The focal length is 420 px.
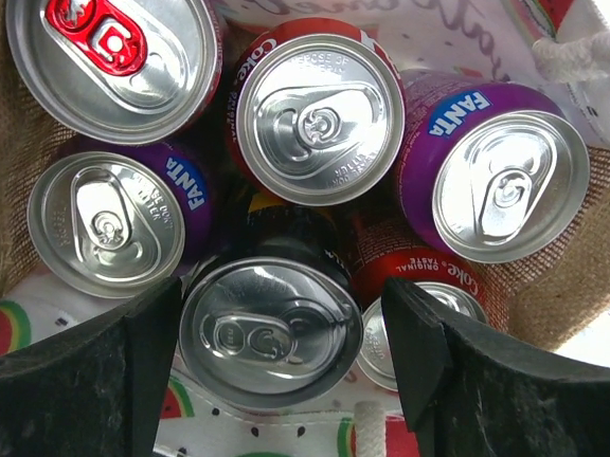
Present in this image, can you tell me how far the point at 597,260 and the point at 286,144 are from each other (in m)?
0.102

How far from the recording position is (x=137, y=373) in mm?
105

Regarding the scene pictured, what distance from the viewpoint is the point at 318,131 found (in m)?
0.132

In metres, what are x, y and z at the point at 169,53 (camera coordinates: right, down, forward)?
(-0.035, -0.045, 0.107)

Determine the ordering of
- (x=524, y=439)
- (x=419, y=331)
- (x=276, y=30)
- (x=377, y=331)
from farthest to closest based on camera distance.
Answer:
(x=377, y=331) > (x=276, y=30) > (x=419, y=331) > (x=524, y=439)

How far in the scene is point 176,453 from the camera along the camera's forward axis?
13.6cm

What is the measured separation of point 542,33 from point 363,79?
5.3 cm

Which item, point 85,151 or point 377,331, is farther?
point 377,331

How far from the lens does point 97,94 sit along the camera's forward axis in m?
0.109

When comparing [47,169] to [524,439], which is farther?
[47,169]

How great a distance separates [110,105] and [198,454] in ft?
0.380

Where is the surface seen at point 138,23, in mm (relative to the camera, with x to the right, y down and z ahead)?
(-42, -51, 103)

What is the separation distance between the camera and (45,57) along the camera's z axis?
0.341 feet

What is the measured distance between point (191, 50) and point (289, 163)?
4.5 cm

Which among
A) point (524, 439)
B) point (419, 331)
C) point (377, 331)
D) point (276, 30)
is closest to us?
point (524, 439)

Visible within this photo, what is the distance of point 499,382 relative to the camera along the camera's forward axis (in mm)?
66

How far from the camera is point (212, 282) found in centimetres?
11.9

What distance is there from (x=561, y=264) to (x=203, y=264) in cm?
11.7

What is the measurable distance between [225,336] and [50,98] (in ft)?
0.263

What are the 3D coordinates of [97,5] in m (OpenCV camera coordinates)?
(-0.050, -0.054, 0.100)

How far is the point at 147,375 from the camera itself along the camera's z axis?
0.370 feet

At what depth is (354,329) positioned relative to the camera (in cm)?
12.6

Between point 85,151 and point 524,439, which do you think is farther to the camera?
point 85,151
